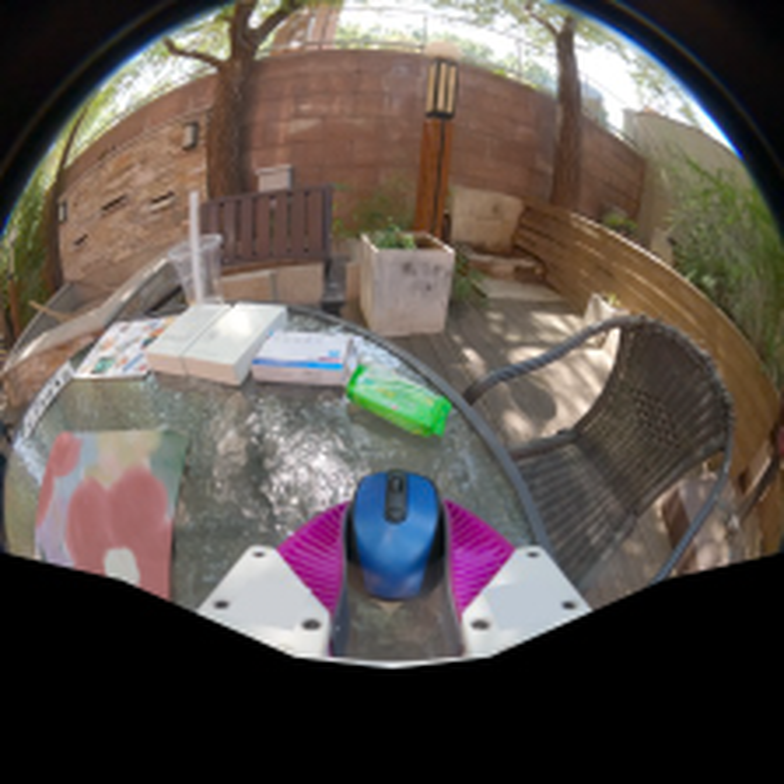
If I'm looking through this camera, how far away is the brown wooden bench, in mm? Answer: 878 mm
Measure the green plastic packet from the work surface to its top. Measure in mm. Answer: 20 mm
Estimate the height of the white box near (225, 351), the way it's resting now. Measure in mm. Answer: 25 mm
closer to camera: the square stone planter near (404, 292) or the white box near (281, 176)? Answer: the square stone planter
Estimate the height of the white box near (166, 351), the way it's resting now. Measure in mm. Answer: 25 mm
